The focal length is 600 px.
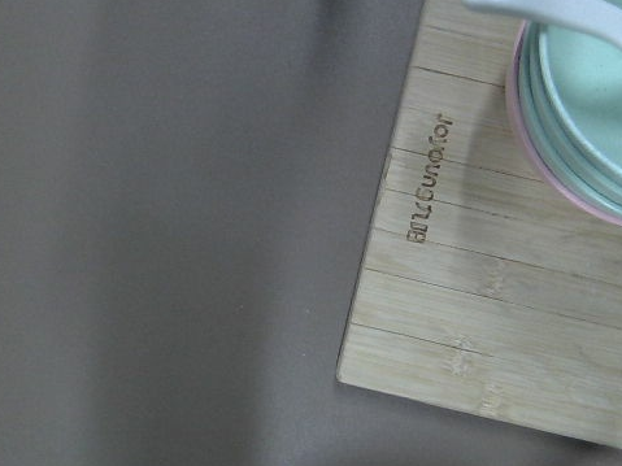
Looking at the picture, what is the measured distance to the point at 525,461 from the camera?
336 millimetres

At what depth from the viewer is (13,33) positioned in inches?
13.36

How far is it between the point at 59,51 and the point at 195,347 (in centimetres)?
18.5

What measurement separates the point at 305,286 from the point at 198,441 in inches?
4.24

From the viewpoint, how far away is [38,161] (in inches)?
13.34

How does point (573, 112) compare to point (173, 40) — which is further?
point (173, 40)

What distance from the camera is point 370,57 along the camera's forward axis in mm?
338

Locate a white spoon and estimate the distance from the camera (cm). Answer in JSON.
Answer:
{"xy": [581, 16], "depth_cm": 22.2}

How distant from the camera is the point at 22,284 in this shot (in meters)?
0.339

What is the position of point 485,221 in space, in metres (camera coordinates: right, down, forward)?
(0.094, -0.006, 0.327)

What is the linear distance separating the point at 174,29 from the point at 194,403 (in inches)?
8.34

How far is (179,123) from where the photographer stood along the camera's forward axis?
33.8 centimetres

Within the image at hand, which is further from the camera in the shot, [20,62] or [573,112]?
[20,62]

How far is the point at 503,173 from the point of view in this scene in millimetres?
326

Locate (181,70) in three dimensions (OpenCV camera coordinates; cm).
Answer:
(-7.3, -9.2, 33.8)

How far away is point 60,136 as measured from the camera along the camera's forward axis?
0.339 metres

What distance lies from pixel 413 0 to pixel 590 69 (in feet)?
0.367

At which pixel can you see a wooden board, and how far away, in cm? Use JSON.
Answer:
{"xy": [501, 308], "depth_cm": 32.7}
